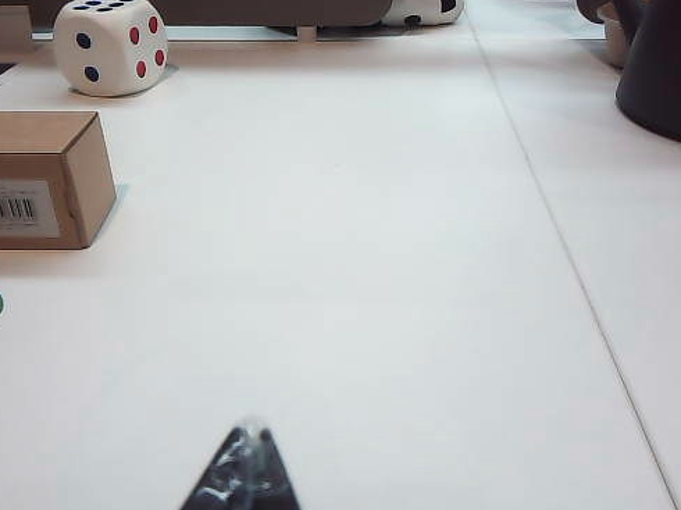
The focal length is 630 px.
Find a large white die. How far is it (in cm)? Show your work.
Pixel: (111, 43)
Endpoints: (54, 44), (167, 44)
Size in pixels = 167 - 54 = 113 px
Actual size: about 10.6 cm
Distance from the camera = focal length * actual size / size in pixels = 630 * 10.6 / 113 = 59.1 cm
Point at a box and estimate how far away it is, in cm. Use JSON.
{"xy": [3, 179], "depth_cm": 37.6}
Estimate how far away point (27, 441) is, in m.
0.274
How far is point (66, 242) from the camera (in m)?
0.394
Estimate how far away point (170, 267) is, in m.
0.379
